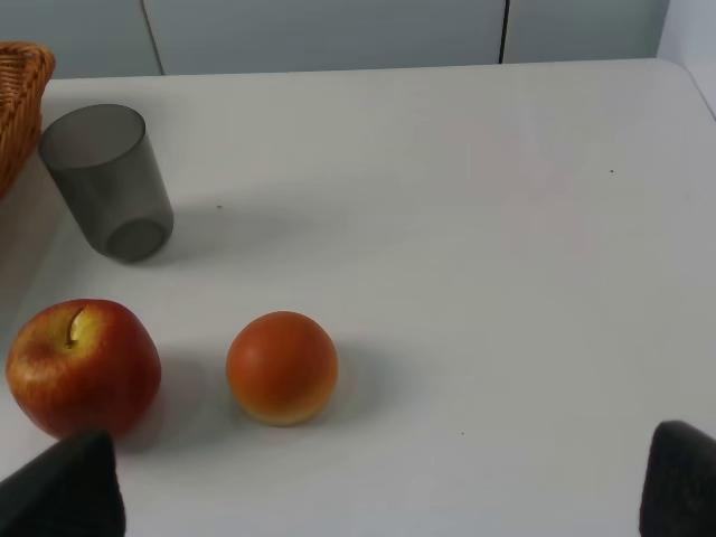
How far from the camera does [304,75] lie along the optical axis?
2.214 feet

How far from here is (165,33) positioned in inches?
28.92

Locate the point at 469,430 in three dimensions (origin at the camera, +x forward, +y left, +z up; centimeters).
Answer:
(41.5, -6.6, -9.7)

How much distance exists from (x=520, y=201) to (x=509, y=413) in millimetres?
190

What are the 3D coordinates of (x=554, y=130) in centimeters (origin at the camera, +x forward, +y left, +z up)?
(60.0, -16.9, 12.2)

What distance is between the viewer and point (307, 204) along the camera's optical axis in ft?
1.794

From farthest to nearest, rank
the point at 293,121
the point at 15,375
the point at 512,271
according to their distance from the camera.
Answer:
1. the point at 293,121
2. the point at 512,271
3. the point at 15,375

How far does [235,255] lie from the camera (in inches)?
20.17

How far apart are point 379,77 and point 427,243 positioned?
0.227 meters

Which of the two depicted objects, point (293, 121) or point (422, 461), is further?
point (293, 121)

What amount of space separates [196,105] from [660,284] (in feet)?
1.414

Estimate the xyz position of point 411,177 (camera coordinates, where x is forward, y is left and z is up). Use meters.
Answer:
(0.564, -0.042, 0.077)

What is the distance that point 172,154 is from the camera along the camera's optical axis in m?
0.595

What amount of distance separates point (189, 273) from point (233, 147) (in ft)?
0.484

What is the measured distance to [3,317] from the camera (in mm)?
480

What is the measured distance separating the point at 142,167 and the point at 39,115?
0.186 metres

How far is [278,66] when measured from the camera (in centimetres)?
75.5

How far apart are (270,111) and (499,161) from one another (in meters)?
0.216

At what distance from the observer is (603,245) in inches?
20.03

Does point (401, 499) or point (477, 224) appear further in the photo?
point (477, 224)

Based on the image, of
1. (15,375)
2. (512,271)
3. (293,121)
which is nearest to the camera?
(15,375)

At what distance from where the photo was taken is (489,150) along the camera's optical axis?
0.584 m
